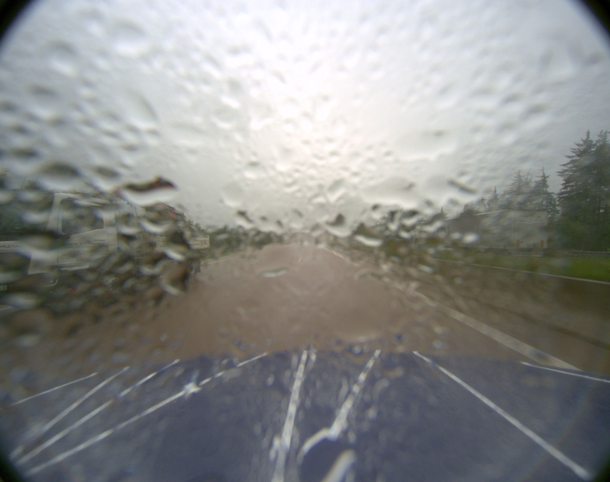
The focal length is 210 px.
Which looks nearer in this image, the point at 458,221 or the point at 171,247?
the point at 171,247

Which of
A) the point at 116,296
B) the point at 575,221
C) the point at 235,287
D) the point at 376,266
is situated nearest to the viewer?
the point at 116,296

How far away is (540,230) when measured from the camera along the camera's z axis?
48.1ft

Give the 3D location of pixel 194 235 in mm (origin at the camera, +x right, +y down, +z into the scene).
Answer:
(-5803, -415, 11172)

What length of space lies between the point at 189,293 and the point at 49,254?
3472mm

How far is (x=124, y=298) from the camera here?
6.25 metres

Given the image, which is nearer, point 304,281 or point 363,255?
point 304,281

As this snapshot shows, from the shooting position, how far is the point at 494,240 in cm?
1816

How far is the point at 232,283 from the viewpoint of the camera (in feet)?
29.2

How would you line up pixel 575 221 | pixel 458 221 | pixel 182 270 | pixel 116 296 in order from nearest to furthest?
1. pixel 116 296
2. pixel 182 270
3. pixel 575 221
4. pixel 458 221

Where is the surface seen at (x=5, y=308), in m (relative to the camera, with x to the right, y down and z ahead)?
(-6.64, 1.44, 4.73)

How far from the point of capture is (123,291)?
19.9ft

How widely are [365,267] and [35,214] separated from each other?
42.1 ft

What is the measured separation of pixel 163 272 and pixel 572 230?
24008 millimetres

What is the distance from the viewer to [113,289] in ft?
19.1

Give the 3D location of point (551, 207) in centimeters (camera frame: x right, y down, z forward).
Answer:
(1646, -240, 1434)

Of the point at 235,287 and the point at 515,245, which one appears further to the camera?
the point at 515,245

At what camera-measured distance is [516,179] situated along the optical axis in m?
69.8

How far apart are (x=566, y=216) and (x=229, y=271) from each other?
22736 mm

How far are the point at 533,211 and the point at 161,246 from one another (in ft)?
73.4

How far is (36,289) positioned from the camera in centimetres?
473

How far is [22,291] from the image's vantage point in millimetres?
4800

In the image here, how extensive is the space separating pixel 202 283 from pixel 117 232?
3818 millimetres
